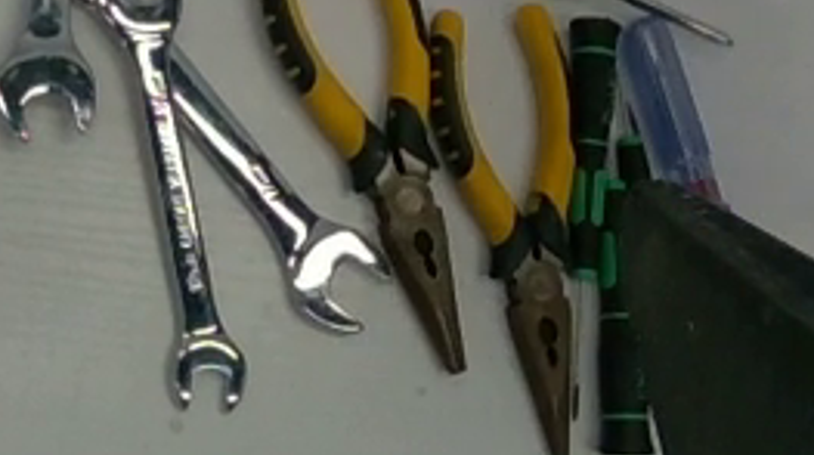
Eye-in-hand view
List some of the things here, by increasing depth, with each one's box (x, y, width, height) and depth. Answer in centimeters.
- green black screwdriver: [566, 19, 56, 309], 45.1 cm
- blue screwdriver: [619, 19, 105, 188], 45.3 cm

